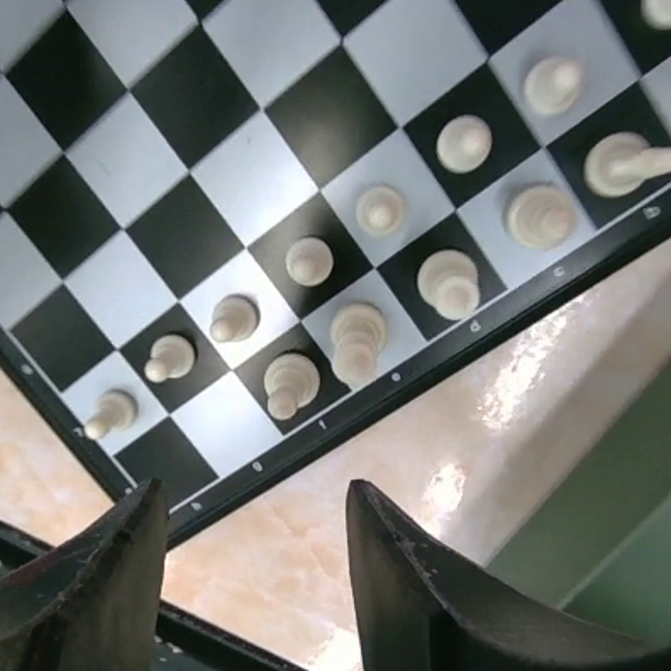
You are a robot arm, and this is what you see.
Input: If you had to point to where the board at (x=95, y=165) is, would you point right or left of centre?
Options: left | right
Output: left
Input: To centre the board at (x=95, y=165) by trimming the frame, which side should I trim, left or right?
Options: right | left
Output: right
